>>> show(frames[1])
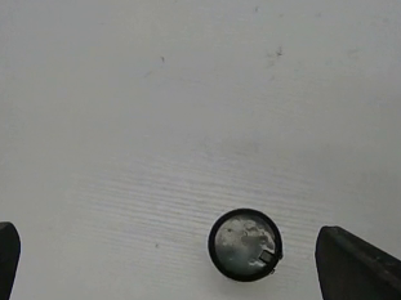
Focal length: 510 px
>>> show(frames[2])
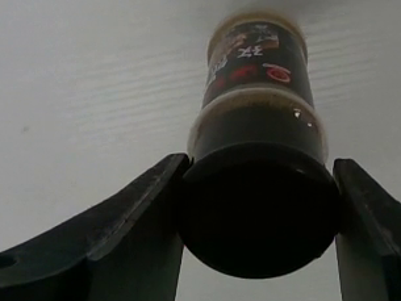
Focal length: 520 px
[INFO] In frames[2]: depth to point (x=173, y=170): 5.2 inches
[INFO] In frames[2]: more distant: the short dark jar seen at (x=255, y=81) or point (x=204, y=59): Point (x=204, y=59)
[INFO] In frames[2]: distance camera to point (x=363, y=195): 4.2 inches
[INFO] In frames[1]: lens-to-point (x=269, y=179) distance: 15.3 inches
